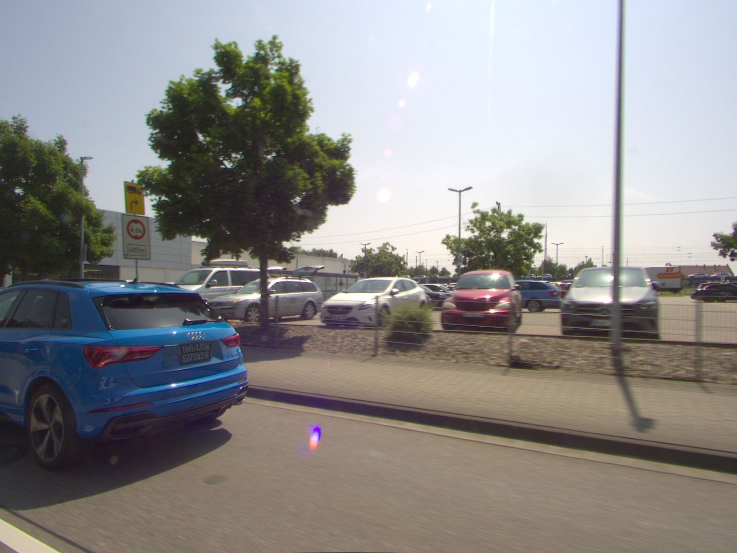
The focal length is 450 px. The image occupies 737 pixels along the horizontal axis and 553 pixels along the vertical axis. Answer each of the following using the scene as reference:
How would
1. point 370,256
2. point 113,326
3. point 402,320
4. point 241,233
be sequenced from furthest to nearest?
1. point 370,256
2. point 241,233
3. point 402,320
4. point 113,326

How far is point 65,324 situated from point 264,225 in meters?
6.03

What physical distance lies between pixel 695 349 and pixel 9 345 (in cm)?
957

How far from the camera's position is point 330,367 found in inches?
311

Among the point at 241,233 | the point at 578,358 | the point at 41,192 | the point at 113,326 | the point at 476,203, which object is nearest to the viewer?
the point at 113,326

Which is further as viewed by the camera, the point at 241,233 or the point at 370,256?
the point at 370,256

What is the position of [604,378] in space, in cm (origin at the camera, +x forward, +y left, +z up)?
(690, -350, -146)

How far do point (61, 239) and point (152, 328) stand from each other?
16.7m

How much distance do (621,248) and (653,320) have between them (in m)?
1.70

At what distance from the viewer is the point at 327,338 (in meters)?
10.3

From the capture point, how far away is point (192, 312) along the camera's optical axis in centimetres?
432

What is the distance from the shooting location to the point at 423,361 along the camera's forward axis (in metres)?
8.47

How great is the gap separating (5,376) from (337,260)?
72781 millimetres

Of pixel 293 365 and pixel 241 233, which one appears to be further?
pixel 241 233

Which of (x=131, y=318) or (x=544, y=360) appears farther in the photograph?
(x=544, y=360)

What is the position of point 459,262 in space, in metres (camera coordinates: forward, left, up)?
(24.97, -4.93, 0.72)

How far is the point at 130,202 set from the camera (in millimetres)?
12831

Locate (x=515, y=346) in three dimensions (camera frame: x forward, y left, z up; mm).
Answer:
(8418, -2688, -1237)

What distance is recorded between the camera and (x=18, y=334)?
4094 millimetres

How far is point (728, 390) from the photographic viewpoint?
6115 mm

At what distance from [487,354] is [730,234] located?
1625 inches

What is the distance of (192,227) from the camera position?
11215 millimetres

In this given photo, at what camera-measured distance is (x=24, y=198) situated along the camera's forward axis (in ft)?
58.5
